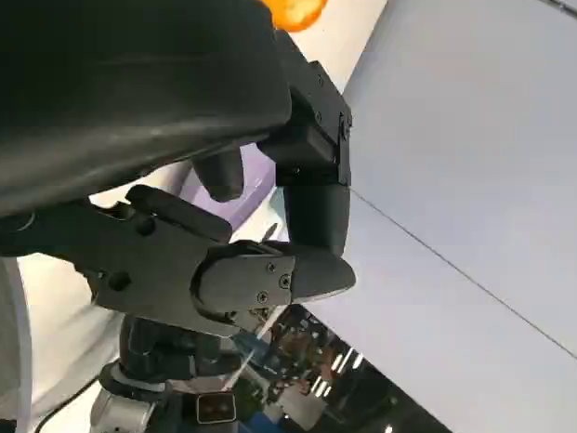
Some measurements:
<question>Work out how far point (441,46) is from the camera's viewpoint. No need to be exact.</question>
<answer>Its depth is about 52 centimetres.</answer>
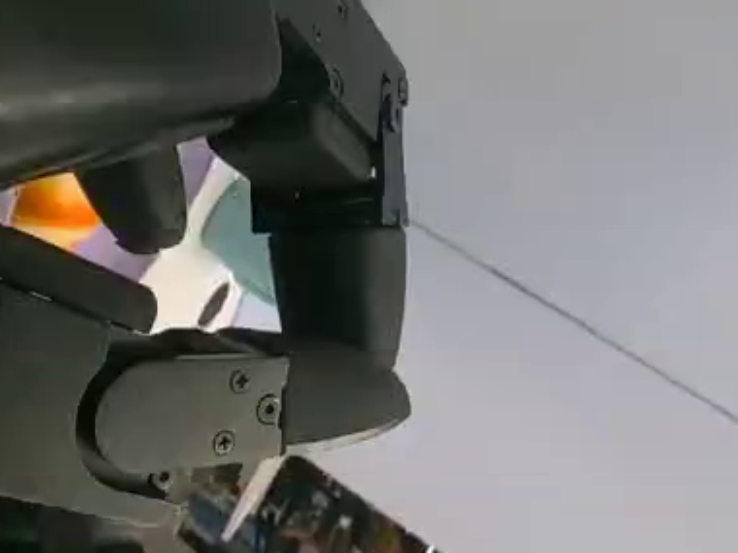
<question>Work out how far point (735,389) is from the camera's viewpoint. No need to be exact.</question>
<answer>Its depth is about 66 centimetres.</answer>
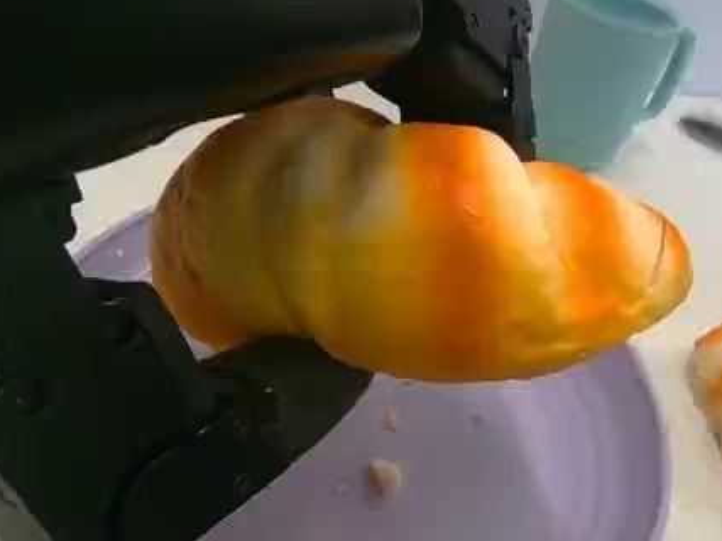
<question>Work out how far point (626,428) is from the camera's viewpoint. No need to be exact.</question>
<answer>Its depth is about 24 centimetres.</answer>
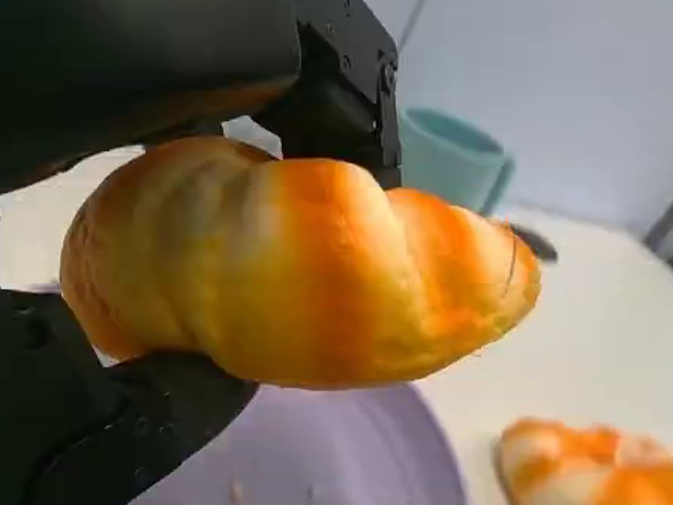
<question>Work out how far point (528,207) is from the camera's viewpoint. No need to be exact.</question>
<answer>Its depth is about 66 centimetres.</answer>
